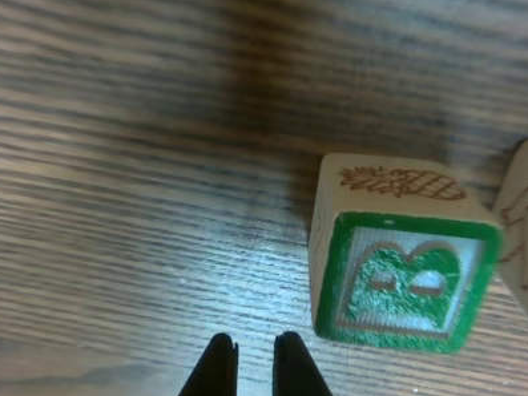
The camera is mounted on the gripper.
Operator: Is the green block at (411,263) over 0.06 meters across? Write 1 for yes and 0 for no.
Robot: 0
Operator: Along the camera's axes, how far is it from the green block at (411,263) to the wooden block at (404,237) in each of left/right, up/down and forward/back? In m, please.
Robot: left 0.002 meters, then up 0.005 meters, then back 0.002 meters
